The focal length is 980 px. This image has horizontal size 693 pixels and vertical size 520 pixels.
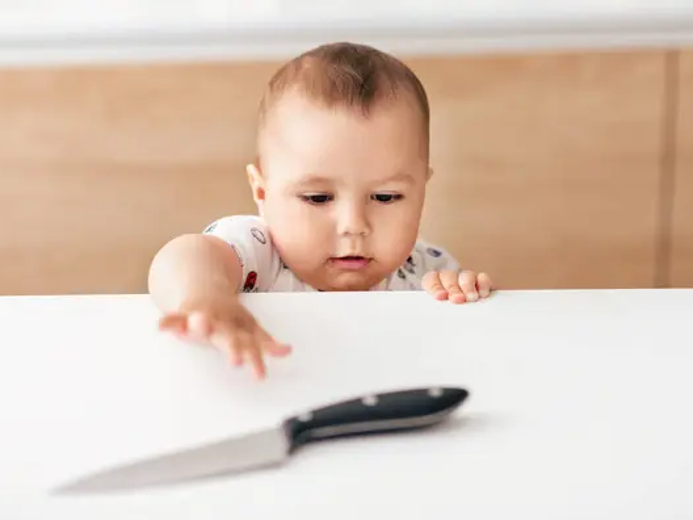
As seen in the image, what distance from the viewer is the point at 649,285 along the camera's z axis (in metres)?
1.83

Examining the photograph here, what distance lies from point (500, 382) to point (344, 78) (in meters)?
0.50

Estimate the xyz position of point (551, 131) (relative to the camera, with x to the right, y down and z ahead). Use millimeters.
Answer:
(358, -223, 1708)

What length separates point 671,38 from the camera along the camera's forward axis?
1651mm

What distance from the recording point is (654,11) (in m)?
1.62

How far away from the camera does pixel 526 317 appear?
0.62 m

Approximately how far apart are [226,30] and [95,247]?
0.47m

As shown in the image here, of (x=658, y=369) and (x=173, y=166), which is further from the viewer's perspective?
(x=173, y=166)

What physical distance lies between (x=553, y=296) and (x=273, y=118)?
1.46 ft

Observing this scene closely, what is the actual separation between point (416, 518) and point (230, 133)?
135 cm

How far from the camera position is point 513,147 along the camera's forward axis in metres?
1.71

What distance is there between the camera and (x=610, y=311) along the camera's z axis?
0.63 meters

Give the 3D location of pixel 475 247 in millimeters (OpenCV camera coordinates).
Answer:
(234, -23, 1773)

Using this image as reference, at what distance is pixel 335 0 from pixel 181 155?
38cm

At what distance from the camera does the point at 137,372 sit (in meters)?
0.53

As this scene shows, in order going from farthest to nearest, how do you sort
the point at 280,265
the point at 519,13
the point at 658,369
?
the point at 519,13
the point at 280,265
the point at 658,369

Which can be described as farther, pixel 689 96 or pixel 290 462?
pixel 689 96

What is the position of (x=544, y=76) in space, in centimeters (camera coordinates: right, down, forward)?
(34, -31, 166)

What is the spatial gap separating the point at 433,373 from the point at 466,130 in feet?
3.92

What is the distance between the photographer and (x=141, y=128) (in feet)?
5.57

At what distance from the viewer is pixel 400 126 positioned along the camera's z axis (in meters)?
0.97

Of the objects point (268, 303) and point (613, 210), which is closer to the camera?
point (268, 303)

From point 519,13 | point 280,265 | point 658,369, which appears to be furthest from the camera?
point 519,13
